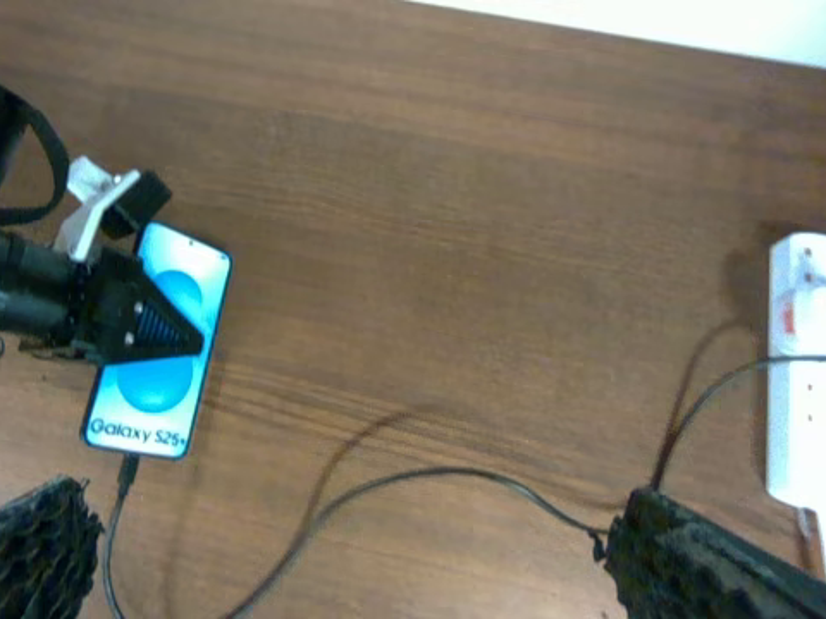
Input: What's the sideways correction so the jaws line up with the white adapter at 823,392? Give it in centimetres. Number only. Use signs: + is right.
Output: 33.1
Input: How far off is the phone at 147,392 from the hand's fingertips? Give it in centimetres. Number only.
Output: 33.0
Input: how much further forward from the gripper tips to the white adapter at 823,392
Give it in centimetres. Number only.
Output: 26.5
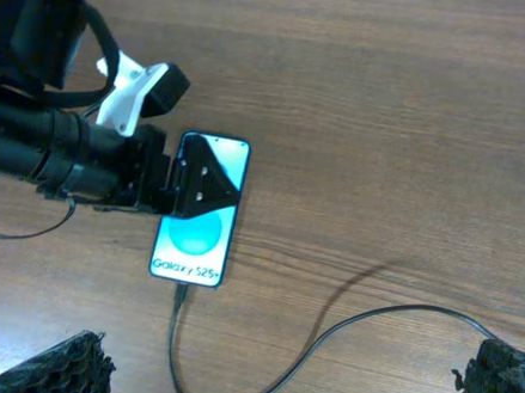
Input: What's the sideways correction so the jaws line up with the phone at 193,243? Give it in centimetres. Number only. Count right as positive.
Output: -10.4
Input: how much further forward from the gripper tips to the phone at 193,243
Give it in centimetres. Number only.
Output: 27.8
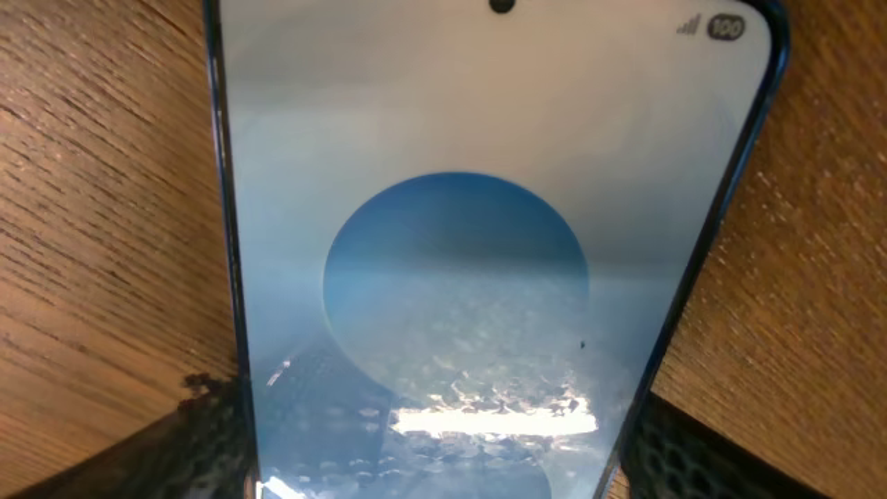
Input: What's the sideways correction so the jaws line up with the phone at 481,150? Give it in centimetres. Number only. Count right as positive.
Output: 0.6
